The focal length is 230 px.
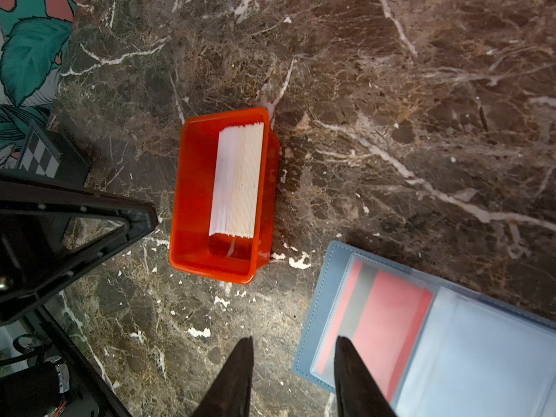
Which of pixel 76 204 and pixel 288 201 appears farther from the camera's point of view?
pixel 288 201

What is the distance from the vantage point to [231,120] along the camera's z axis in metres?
0.209

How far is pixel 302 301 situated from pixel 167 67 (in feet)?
1.046

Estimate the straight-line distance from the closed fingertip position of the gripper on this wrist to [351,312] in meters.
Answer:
0.092

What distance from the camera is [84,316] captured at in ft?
1.164

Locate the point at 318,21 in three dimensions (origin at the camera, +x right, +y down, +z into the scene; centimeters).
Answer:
(3.9, -16.2, 22.1)

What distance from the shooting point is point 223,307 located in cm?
23.9

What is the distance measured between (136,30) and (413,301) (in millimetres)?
469

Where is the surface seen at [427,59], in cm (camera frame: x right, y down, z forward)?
(11.4, -10.5, 17.3)

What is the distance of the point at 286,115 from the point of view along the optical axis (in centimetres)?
22.7

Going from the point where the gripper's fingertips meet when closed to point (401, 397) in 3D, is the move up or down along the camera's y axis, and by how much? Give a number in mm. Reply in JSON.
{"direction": "down", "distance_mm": 67}

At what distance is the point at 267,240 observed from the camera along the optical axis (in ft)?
0.672

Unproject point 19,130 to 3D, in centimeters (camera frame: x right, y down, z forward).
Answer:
(-48.9, -13.8, 48.1)

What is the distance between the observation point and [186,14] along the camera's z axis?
31.0 centimetres

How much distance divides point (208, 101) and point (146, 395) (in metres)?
0.331

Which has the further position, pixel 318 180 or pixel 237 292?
pixel 237 292

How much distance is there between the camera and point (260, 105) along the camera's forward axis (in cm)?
24.3

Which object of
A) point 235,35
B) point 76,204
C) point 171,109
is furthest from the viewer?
point 171,109

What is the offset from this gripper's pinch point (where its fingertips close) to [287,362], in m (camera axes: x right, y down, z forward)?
(0.004, 0.073, 0.109)

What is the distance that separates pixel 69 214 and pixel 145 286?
0.198 meters

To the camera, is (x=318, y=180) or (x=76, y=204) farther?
(x=318, y=180)

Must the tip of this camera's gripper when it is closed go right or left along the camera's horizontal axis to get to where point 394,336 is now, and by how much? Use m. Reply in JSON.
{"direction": "right", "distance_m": 0.077}

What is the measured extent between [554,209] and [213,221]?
23.2 centimetres

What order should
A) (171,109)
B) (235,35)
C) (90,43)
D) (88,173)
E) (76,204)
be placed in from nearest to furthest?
(76,204) < (235,35) < (171,109) < (88,173) < (90,43)

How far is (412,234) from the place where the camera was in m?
0.167

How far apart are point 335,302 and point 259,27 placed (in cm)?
26.4

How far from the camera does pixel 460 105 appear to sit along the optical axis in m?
0.160
